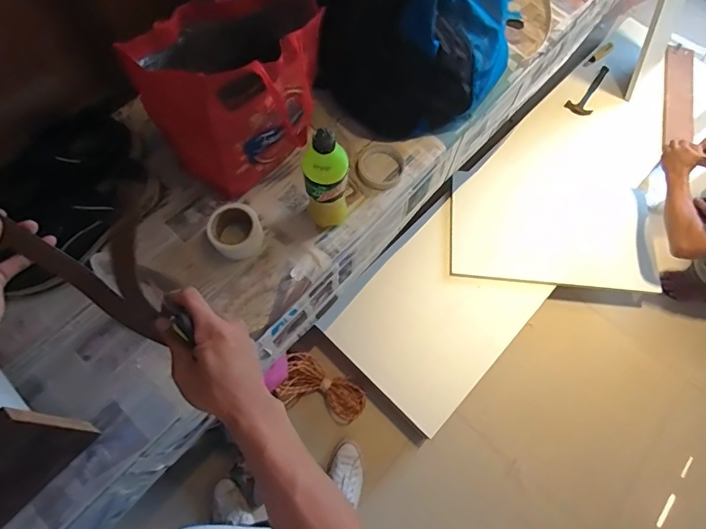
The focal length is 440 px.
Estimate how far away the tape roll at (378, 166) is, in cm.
79.3
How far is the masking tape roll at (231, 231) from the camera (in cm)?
70.3
